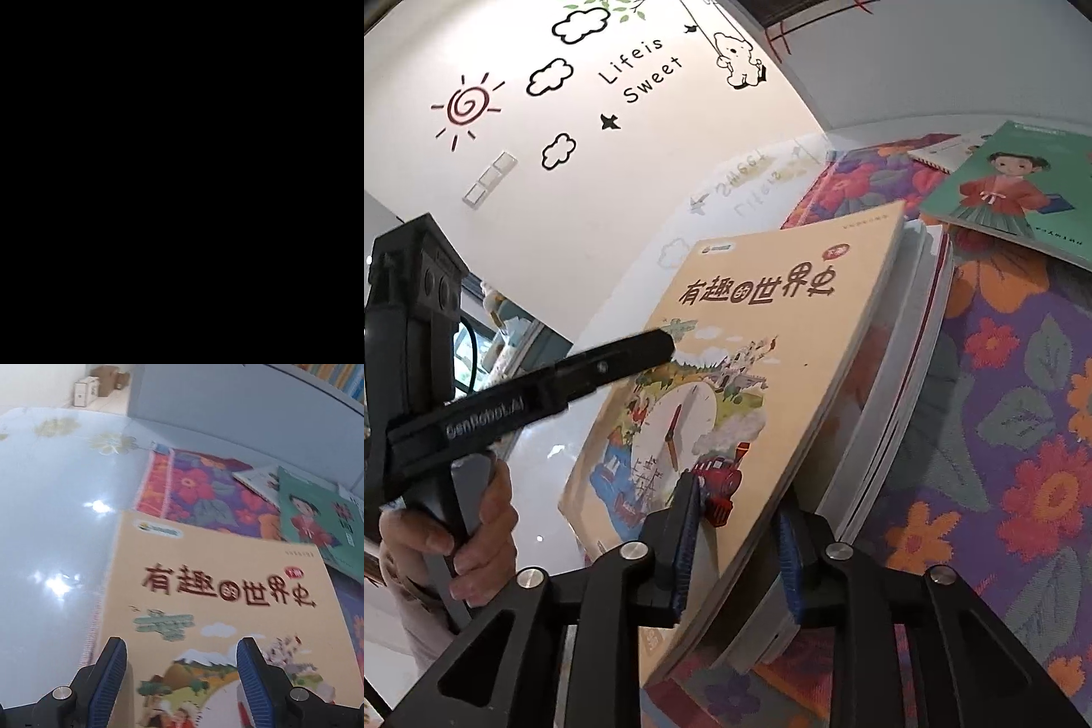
is the orange picture book at x=226, y=598 nearer to camera compared to the white bookshelf at x=268, y=399
yes
Tell me if the spot at pixel x=139, y=537 is nearer to the camera than 5 in.
no
From the camera, how far is the spot at pixel x=245, y=418? A rough figure will do.
approx. 17 in
